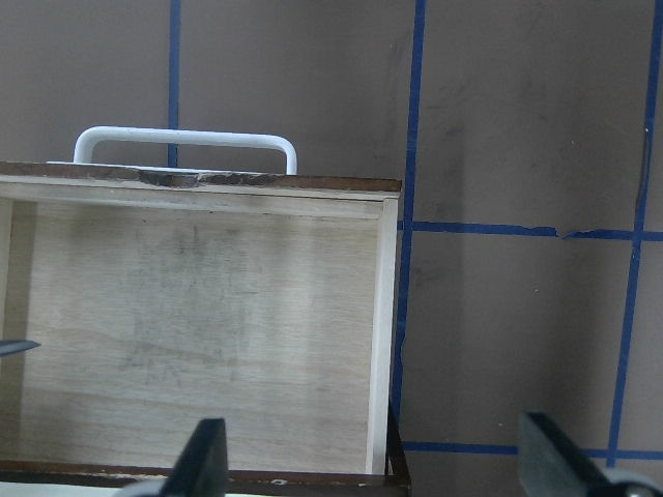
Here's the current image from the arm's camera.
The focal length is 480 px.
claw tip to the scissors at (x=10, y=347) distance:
34 centimeters
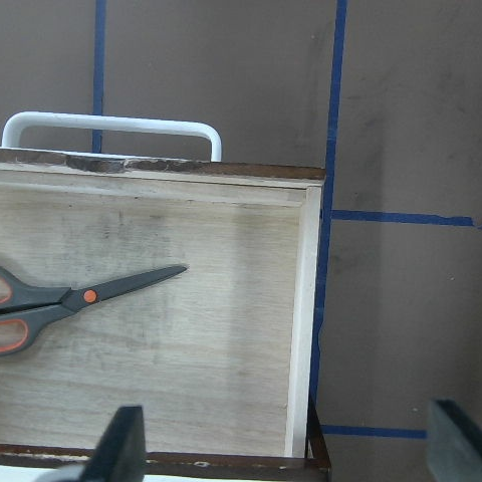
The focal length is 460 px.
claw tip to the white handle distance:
30 centimeters
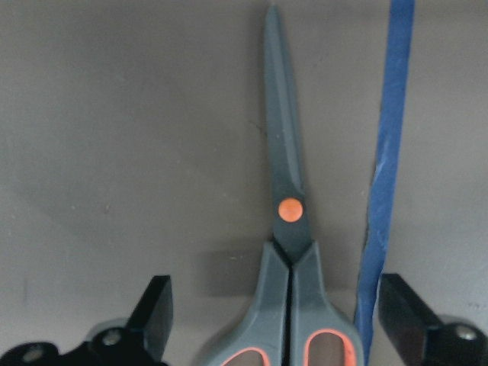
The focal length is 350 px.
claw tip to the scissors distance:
1 centimeter
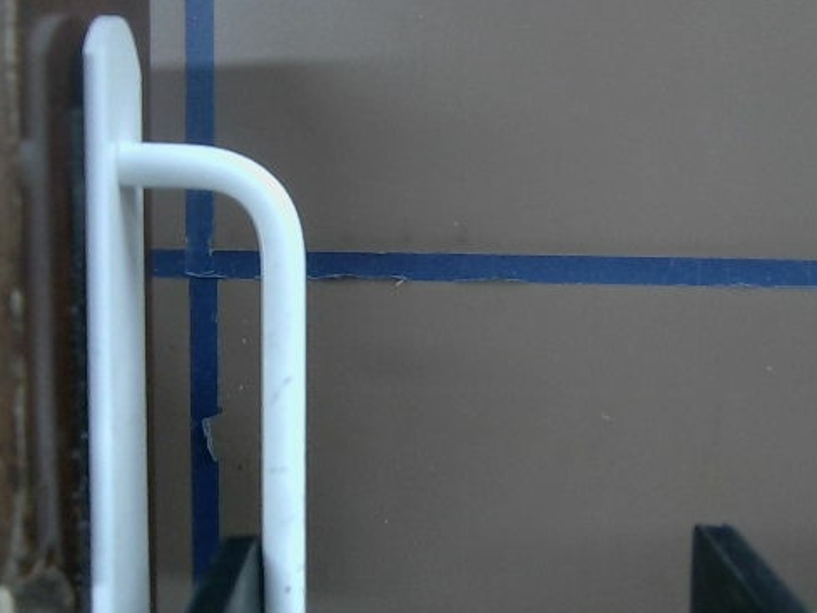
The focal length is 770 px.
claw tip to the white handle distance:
10 centimeters
